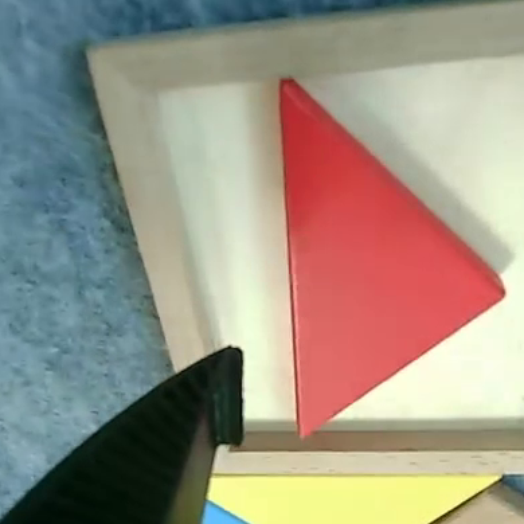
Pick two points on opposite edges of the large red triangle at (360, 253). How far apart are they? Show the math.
Actual span ≈ 4.1 cm
Endpoints: (287, 257), (471, 247)
Span in the image = √((471 - 287)² + (257 - 247)²) = 184 px
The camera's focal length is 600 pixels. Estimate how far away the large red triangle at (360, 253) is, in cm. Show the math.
Depth = focal length · actual span / span in the image = 600 · 4.1 / 184 = 13.4 cm
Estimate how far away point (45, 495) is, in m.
0.083
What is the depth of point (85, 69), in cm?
13.0
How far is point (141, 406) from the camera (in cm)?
10.2
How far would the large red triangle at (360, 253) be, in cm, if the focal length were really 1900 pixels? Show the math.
Depth = focal length · actual span / span in the image = 1900 · 4.1 / 184 = 42.3 cm
